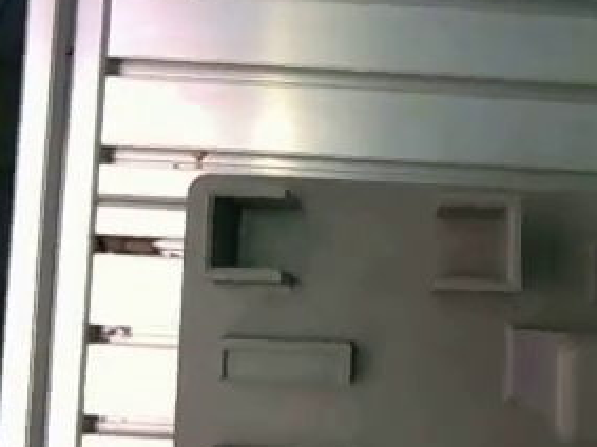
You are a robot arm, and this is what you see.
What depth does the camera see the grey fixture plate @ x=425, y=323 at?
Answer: The depth is 35.5 centimetres.
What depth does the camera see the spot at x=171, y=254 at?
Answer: The depth is 38.1 centimetres.
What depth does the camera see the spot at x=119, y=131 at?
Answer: The depth is 38.5 centimetres.
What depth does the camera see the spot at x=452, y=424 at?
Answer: The depth is 35.0 centimetres.
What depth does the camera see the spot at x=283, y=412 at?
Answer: The depth is 35.7 centimetres.
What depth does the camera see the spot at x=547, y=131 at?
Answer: The depth is 36.6 centimetres.
